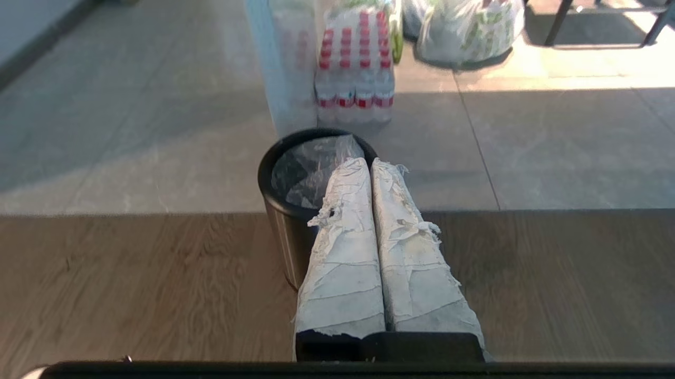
> Tell me: pixel (638, 62) or the trash bag located at (308, 171), which is nearer the camera?
The trash bag located at (308, 171)
> What's the length of the vector from the steel bin located at (287, 232) to pixel (638, 62) (feet)? No need to be exact. Write numbers in words.
Five feet
> In this picture, how far from the camera is the steel bin located at (287, 232) (feet)? No need to be exact. Write numbers in words.
Two feet
> What depth does the camera see pixel (79, 21) at (feet)? No need to be exact. Write numbers in words.
Six feet
